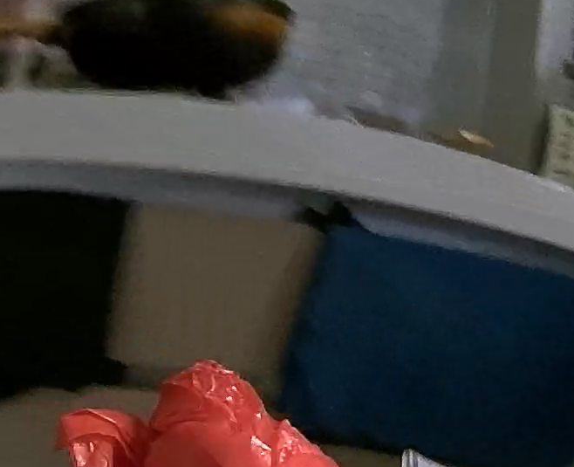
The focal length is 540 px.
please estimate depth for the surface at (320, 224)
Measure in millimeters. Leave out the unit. 434
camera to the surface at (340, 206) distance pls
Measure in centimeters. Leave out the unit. 45
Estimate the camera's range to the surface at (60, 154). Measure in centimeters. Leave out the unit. 36
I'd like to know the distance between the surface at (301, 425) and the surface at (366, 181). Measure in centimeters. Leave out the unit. 21
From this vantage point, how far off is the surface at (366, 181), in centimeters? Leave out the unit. 40
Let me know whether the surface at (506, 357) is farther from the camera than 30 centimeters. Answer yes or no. Yes
